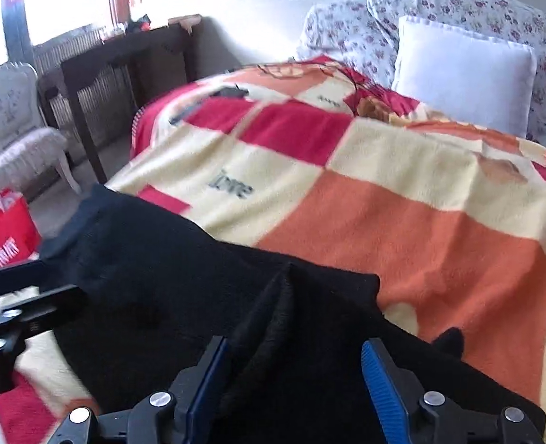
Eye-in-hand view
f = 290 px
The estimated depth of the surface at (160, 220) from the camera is 21.8 centimetres.
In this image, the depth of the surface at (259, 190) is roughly 27.7 centimetres.
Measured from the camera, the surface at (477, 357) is 13.1 centimetres away.
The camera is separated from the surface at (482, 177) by 20.5 centimetres.
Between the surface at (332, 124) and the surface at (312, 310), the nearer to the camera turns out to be the surface at (312, 310).
